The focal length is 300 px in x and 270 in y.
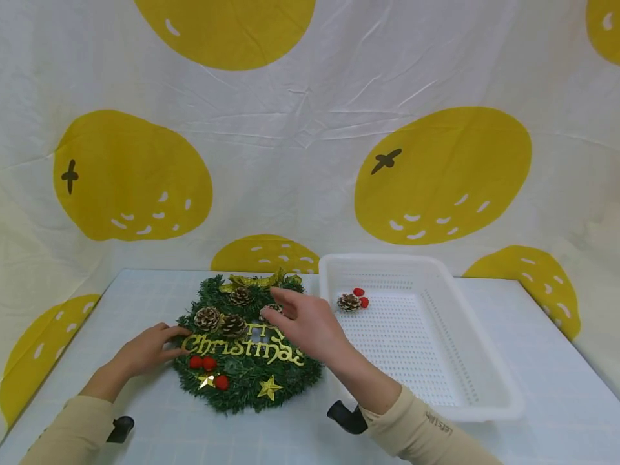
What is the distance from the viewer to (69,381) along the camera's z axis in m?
0.48

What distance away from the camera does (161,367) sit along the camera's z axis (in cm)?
52.6

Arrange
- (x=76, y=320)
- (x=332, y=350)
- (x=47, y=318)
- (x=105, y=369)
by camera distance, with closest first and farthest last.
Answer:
(x=332, y=350), (x=105, y=369), (x=47, y=318), (x=76, y=320)

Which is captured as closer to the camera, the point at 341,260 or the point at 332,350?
the point at 332,350

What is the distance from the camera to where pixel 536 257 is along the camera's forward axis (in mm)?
714

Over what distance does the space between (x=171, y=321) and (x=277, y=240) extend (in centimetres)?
30.3

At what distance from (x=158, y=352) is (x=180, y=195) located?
1.098 feet

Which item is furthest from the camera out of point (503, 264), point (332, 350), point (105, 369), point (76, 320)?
point (503, 264)

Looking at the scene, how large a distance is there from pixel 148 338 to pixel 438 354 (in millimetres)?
535

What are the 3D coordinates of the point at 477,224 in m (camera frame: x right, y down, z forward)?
(0.364, -0.020, 0.696)

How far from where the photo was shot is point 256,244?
0.71 metres

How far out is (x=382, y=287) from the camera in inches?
28.15

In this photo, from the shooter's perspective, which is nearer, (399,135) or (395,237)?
(399,135)

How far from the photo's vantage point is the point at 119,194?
1.919 feet

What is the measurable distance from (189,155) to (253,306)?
35.9 centimetres

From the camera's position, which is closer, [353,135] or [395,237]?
[353,135]

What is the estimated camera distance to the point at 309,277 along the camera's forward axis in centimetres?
76.1

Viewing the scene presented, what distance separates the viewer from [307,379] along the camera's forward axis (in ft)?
1.70

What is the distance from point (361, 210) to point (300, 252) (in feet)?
0.61

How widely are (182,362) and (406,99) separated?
0.63 meters

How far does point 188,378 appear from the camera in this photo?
506 millimetres

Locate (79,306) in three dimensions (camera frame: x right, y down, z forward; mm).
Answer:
(-469, 167, 566)

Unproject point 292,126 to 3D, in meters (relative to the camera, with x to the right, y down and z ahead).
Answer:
(-0.031, -0.204, 0.517)
